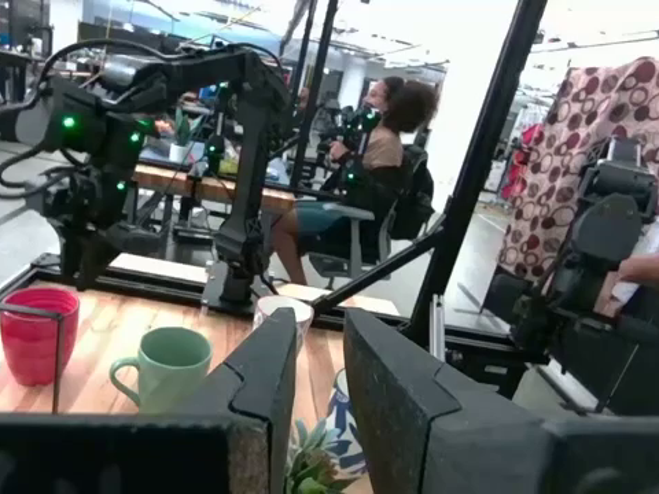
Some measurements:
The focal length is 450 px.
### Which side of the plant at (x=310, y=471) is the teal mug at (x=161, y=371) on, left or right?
left

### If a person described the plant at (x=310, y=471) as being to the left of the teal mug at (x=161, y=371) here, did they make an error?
yes

